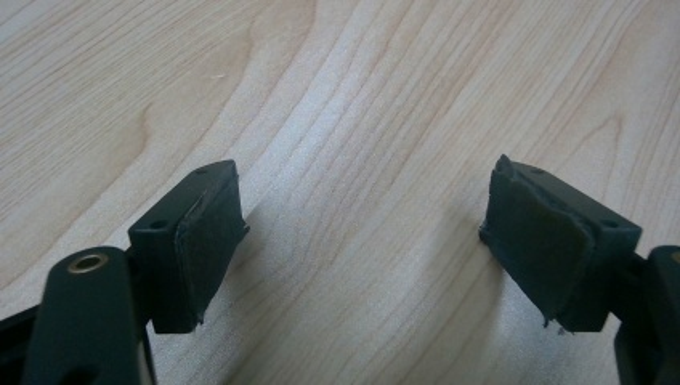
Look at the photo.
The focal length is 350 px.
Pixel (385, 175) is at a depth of 4.4 inches.
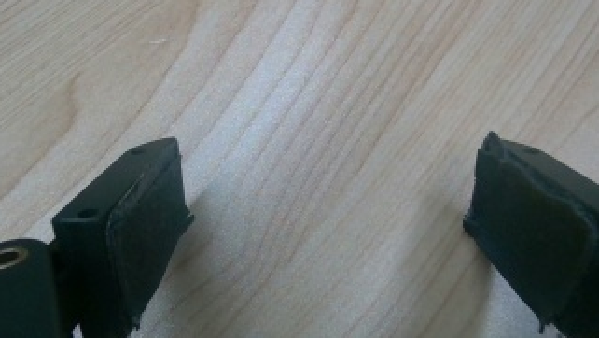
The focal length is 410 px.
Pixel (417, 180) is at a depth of 4.2 inches.
